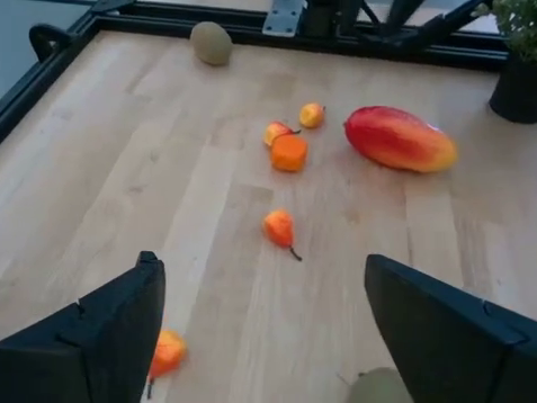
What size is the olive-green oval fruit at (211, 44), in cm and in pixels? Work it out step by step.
Physical size ≈ 5.9 cm
Opposite edges: (211, 23), (211, 64)
Size in the image = 64 - 23 = 41 px
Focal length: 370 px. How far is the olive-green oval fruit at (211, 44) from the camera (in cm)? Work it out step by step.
Depth = focal length · physical size / size in the image = 370 · 5.9 / 41 = 53.2 cm
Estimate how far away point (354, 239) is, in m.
0.359
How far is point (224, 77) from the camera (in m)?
0.526
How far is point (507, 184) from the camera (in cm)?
39.4
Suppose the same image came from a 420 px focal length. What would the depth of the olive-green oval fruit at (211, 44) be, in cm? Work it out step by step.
Depth = focal length · physical size / size in the image = 420 · 5.9 / 41 = 60.4 cm
